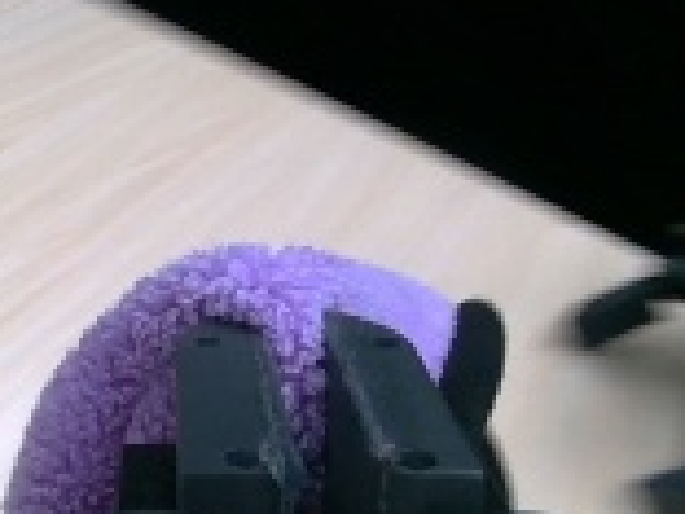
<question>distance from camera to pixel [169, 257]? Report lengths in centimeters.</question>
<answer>42 centimeters</answer>
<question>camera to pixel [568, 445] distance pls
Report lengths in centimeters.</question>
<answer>39 centimeters</answer>
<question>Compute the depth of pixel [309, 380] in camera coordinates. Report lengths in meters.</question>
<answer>0.11 meters</answer>
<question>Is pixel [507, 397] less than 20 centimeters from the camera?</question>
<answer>no</answer>
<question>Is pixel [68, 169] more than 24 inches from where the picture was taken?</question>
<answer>no</answer>
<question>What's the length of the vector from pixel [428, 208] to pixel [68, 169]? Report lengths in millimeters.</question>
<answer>183 millimeters</answer>
